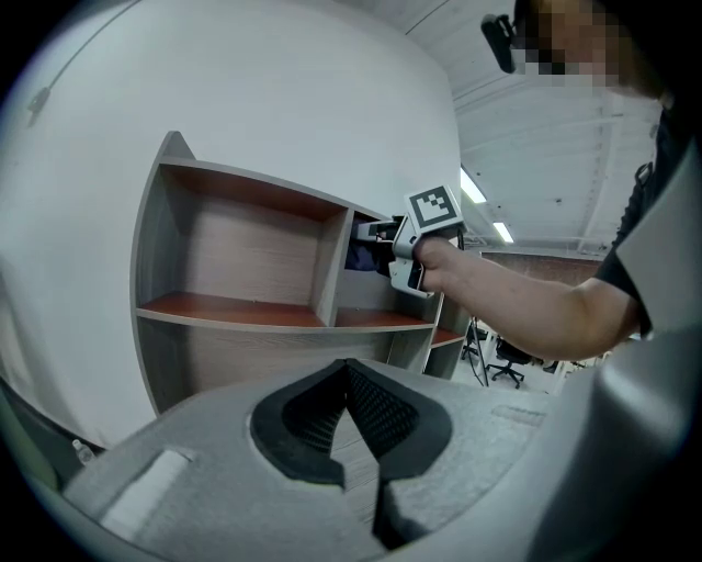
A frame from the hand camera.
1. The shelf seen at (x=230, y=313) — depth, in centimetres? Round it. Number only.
23
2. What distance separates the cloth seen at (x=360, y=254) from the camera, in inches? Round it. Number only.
12
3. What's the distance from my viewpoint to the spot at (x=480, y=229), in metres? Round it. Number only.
3.63
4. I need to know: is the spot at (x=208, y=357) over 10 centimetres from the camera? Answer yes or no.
Yes.
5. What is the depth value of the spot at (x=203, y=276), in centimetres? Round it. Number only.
27
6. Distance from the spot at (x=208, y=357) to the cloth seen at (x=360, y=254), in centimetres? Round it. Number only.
40
